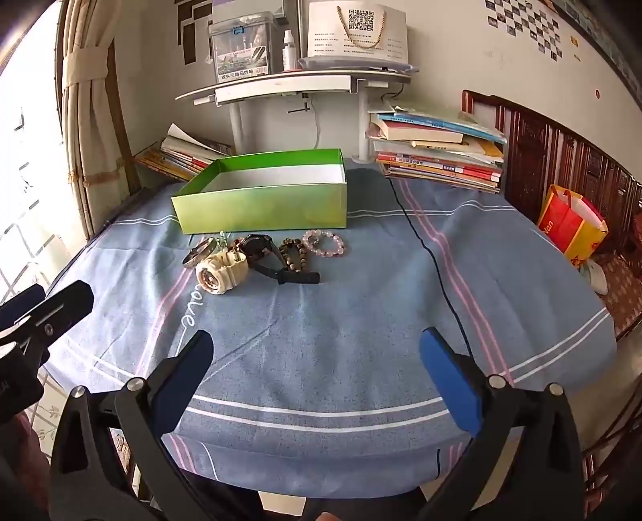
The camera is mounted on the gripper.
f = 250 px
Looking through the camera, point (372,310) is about 24.5cm away.
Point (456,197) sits 43.4cm from the camera.
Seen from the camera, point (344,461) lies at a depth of 13.6cm.
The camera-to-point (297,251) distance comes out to 32.5cm.
